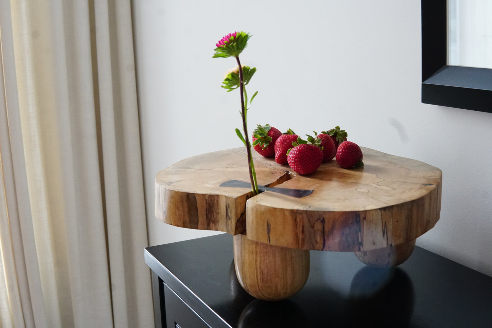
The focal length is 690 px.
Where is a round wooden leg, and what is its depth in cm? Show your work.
Pixel: (269, 269)
Edge pixels: (234, 257), (306, 279)
Apparent size = sqrt((306 - 234)^2 + (279 - 257)^2) = 75 px
Actual size ≈ 8.0 cm
Distance = focal length * actual size / apparent size = 690 * 8.0 / 75 = 73.6 cm
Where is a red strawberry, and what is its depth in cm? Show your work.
Pixel: (304, 157)
Edge pixels: (287, 161), (322, 154)
Apparent size = sqrt((322 - 287)^2 + (161 - 154)^2) = 36 px
Actual size ≈ 4.0 cm
Distance = focal length * actual size / apparent size = 690 * 4.0 / 36 = 76.7 cm
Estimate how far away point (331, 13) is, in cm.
98.9
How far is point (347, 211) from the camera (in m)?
0.649
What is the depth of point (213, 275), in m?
0.841
